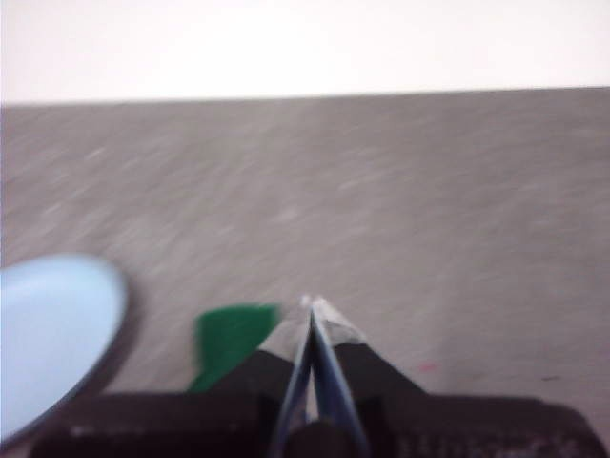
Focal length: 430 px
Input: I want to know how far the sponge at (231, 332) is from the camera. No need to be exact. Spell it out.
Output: three hundred thirty-seven millimetres
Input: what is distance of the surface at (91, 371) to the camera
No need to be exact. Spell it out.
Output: three hundred forty-two millimetres
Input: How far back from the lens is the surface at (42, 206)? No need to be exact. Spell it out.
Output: five hundred sixty-three millimetres
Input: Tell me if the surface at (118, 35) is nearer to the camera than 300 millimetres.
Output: no
